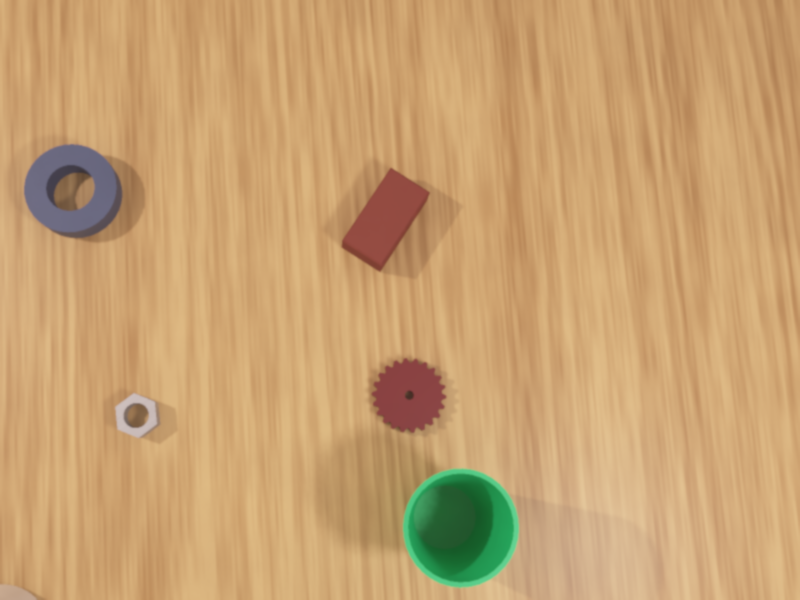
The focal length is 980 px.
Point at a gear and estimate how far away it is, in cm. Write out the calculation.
Pixel: (420, 390)
Endpoints: (372, 395), (445, 395)
Span in the image = 445 − 372 = 73 px
Actual span ≈ 5.0 cm
Distance = focal length × actual span / span in the image = 980 × 5.0 / 73 = 67.1 cm
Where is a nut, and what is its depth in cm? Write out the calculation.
Pixel: (125, 409)
Endpoints: (116, 407), (159, 424)
Span in the image = √((159 − 116)² + (424 − 407)²) = 46 px
Actual span ≈ 3.0 cm
Distance = focal length × actual span / span in the image = 980 × 3.0 / 46 = 63.9 cm
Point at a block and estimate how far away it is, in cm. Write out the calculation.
Pixel: (385, 219)
Endpoints: (359, 258), (411, 180)
Span in the image = √((411 − 359)² + (258 − 180)²) = 94 px
Actual span ≈ 6.5 cm
Distance = focal length × actual span / span in the image = 980 × 6.5 / 94 = 67.8 cm
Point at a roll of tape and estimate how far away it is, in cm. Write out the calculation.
Pixel: (61, 167)
Endpoints: (39, 157), (107, 225)
Span in the image = √((107 − 39)² + (225 − 157)²) = 96 px
Actual span ≈ 6.4 cm
Distance = focal length × actual span / span in the image = 980 × 6.4 / 96 = 65.3 cm
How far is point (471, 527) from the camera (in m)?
0.661
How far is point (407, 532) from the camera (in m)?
0.570
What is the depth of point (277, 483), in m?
0.661
